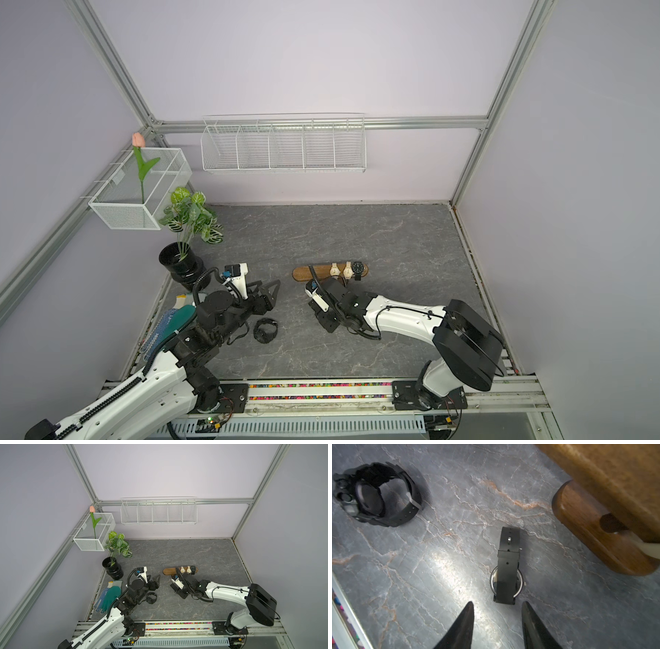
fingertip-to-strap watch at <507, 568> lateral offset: Right 1.0 centimeters.
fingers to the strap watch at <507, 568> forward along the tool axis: 3.2 centimeters.
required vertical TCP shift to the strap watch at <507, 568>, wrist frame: Up 1.5 centimeters.
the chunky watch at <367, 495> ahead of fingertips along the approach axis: 8.2 centimeters.
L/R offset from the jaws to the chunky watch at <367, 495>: Left 15.5 centimeters.
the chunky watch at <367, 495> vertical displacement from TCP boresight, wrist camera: Up 7.5 centimeters.
